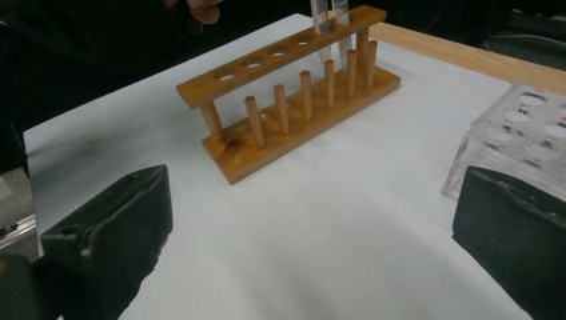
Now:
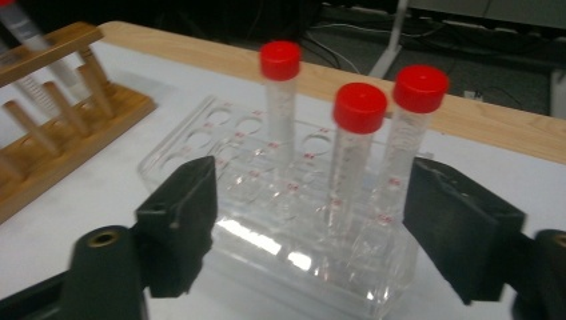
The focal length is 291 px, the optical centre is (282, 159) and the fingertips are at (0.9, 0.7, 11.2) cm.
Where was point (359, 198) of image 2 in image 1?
out of view
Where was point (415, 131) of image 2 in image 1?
out of view
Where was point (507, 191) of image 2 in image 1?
out of view
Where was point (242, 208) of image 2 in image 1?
out of view
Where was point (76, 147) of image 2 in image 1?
[343, 106]
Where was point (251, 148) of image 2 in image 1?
out of view
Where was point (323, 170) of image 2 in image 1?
out of view
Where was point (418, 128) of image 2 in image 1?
out of view
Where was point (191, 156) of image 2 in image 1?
[515, 128]
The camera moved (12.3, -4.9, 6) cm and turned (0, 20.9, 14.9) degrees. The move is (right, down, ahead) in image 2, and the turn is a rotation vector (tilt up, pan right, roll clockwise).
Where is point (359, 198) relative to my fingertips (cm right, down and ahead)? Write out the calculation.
In image 1: out of view, so can't triangulate
Depth ≈ 15.1 cm
Right of the camera = (x - centre x) · depth / focal length = (359 - 282) · 15.1 / 291 = 4.0 cm
Down from the camera = (y - centre y) · depth / focal length = (198 - 159) · 15.1 / 291 = 2.0 cm
From the fingertips = (right, down, depth) - fingertips = (4.0, 2.0, 15.1) - (0.9, 0.7, 11.2) = (3.1, 1.3, 3.9) cm
Is that point where the fingertips would close? no
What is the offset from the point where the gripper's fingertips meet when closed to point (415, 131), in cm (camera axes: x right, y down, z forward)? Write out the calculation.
In image 1: out of view, so can't triangulate
Depth ≈ 13.2 cm
Right of the camera = (x - centre x) · depth / focal length = (415 - 282) · 13.2 / 291 = 6.0 cm
Down from the camera = (y - centre y) · depth / focal length = (131 - 159) · 13.2 / 291 = -1.3 cm
From the fingertips = (right, down, depth) - fingertips = (6.0, -1.3, 13.2) - (0.9, 0.7, 11.2) = (5.1, -2.0, 2.0) cm
Is that point where the fingertips would close? no
